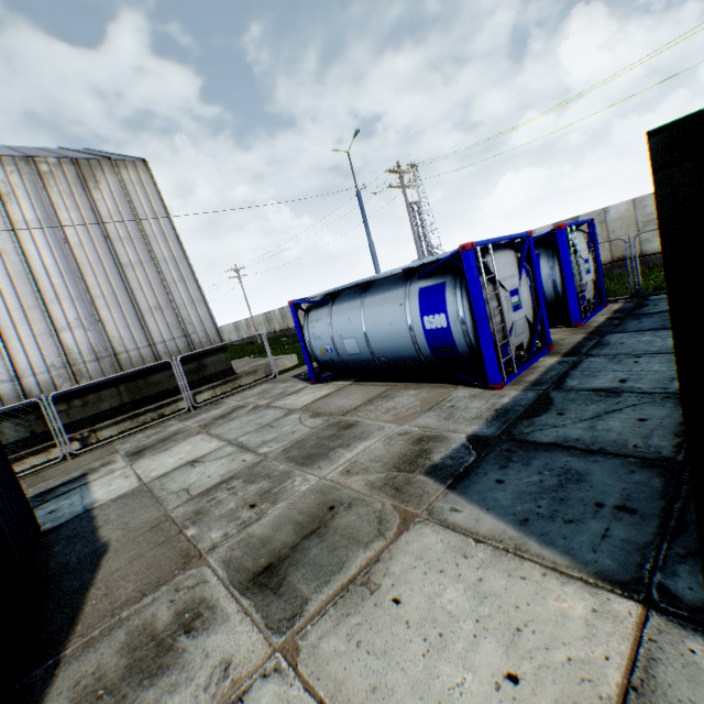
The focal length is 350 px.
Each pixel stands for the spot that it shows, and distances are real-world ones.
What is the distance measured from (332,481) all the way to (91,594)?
321cm

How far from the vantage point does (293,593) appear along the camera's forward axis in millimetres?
3443

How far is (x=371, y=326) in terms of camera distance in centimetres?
941

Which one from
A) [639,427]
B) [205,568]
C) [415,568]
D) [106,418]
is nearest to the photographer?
[415,568]

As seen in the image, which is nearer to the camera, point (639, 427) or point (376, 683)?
point (376, 683)

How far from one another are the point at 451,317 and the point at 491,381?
155cm

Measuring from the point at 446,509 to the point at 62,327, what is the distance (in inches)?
610

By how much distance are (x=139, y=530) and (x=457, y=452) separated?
16.6 feet

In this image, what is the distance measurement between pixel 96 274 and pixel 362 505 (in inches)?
608

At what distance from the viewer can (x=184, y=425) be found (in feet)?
38.2

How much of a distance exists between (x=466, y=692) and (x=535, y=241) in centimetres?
1130

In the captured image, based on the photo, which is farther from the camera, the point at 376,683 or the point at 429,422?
the point at 429,422

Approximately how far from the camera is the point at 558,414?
18.2ft

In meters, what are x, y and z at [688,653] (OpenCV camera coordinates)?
(2.05, 1.85, 2.15)

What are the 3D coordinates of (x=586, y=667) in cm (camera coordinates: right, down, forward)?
(148, 199, 222)

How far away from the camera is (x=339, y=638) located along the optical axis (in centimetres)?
286

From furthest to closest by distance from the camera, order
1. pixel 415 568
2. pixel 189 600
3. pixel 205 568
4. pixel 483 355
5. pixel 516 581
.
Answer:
1. pixel 483 355
2. pixel 205 568
3. pixel 189 600
4. pixel 415 568
5. pixel 516 581

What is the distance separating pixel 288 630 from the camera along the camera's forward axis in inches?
120

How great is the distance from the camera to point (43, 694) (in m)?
3.08

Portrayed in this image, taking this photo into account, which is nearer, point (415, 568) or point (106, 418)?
point (415, 568)

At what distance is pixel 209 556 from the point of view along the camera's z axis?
438cm

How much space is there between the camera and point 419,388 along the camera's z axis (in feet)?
28.6

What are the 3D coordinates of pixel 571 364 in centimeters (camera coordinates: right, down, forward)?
(470, 27, 753)
